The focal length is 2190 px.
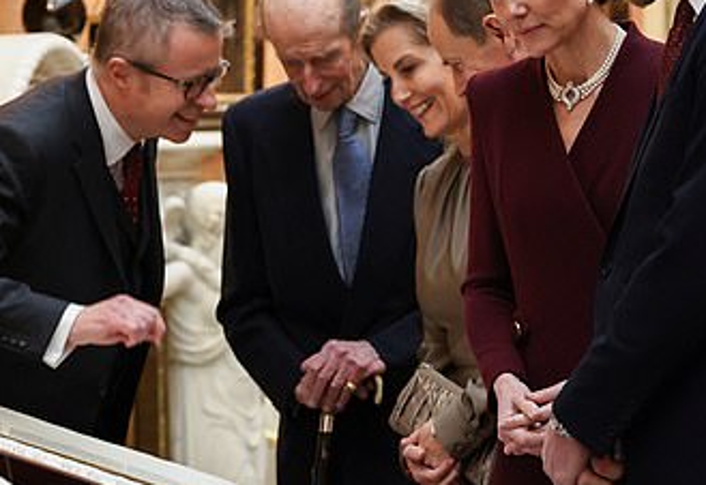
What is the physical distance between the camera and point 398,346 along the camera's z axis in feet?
15.5

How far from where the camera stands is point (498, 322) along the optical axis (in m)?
3.81

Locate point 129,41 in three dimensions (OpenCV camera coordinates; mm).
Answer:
(-447, -403, 4368)

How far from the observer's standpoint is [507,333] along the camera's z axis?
3789 mm

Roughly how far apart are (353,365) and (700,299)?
5.19 ft

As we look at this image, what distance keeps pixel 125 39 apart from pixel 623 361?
158 cm

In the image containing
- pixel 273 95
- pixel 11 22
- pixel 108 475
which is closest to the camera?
pixel 108 475

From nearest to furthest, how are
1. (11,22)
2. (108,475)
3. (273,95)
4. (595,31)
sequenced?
(108,475) → (595,31) → (273,95) → (11,22)

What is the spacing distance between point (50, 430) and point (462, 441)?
2.83ft

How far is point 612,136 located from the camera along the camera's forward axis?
3.69m

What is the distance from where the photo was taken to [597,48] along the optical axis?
3.75 m

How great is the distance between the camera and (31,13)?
6814 millimetres

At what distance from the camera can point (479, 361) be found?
12.4 ft

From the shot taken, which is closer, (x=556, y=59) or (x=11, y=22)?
(x=556, y=59)

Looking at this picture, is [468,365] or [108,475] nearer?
[108,475]

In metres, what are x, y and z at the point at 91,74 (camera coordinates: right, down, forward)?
(-0.54, -0.35, 4.46)

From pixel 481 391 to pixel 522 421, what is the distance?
1.00ft

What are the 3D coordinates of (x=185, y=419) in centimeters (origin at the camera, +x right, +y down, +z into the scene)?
(-56, 59, 726)

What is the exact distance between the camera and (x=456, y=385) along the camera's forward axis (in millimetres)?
4008

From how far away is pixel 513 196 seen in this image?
371 cm

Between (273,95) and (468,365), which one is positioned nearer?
(468,365)

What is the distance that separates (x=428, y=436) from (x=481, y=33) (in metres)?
0.80

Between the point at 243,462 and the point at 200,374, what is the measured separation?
32cm
